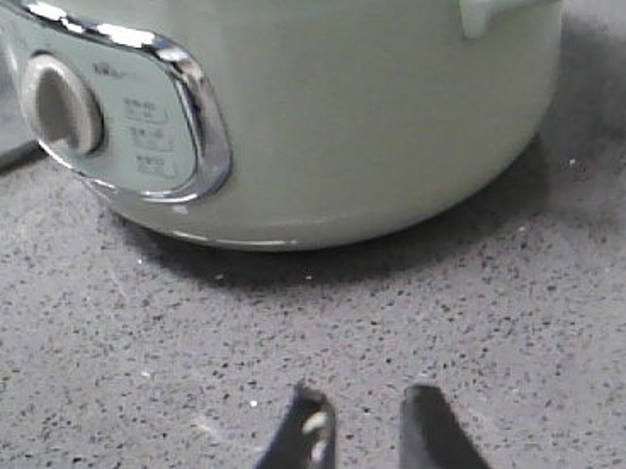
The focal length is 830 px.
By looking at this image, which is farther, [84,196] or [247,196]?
[84,196]

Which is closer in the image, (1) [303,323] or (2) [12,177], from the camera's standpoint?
(1) [303,323]

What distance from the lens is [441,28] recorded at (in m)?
0.286

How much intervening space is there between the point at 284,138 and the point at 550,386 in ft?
0.430

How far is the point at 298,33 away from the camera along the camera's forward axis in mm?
276

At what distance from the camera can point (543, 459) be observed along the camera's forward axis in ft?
0.904

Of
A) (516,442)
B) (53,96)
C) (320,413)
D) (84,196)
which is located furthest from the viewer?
(84,196)

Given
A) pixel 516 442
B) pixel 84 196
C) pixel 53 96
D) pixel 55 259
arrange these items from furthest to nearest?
pixel 84 196
pixel 55 259
pixel 53 96
pixel 516 442

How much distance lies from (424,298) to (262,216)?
0.241ft

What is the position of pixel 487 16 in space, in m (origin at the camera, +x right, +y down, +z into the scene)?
(0.060, -0.075, 0.282)

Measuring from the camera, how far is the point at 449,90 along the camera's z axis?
0.304 metres

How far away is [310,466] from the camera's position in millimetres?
91

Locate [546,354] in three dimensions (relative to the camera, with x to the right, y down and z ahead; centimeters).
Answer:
(8.7, 4.5, 30.8)

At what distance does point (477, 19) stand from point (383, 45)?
0.110 ft

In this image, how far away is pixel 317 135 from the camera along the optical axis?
0.988 feet

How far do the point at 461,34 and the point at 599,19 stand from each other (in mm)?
240

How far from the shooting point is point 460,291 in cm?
33.8

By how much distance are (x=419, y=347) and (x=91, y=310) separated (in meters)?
0.140

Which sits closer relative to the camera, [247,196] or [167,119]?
[167,119]

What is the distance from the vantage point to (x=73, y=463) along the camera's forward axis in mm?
300

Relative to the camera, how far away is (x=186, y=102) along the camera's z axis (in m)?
0.291

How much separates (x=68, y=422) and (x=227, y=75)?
0.459 feet

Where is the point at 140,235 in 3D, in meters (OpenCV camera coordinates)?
(-0.080, 0.000, 0.393)
